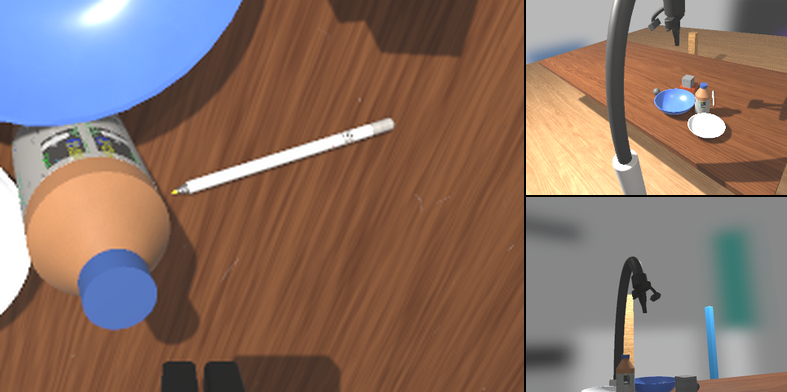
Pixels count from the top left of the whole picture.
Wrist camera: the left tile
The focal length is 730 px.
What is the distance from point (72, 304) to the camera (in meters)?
0.46

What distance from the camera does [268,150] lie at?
459 millimetres

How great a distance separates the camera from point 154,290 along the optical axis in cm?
28.7

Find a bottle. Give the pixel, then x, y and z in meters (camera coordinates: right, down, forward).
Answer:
[91,217], at (-0.071, 0.009, 0.294)

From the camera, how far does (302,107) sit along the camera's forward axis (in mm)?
453

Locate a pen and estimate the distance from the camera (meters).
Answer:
(286, 156), 0.458 meters
